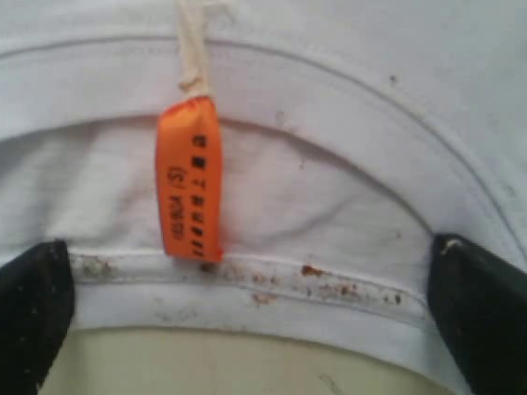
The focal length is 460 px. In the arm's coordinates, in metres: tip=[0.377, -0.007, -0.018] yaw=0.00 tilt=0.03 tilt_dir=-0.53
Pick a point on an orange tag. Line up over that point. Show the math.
Orange tag: at (192, 182)
Spot straight below the gripper: (250, 253)
Error right in the picture: about -0.015 m
Error up in the picture: about 0.027 m
Picture right, in the arm's axes = (cos(yaw), sin(yaw)) = (cos(0.00), sin(0.00)) = (1.000, 0.000)
Picture up, in the arm's axes = (-sin(yaw), cos(yaw)) = (0.000, 1.000)
Move = error right * picture right + error up * picture up = -0.015 * (1.000, 0.000) + 0.027 * (0.000, 1.000) = (-0.015, 0.027) m
Target = tip + move = (0.377, -0.007) + (-0.015, 0.027) = (0.362, 0.020) m
Distance to move = sqrt((-0.015)^2 + 0.027^2) = 0.031 m
Lined up to begin with (within 0.02 m)? 0.031 >= 0.02, so no
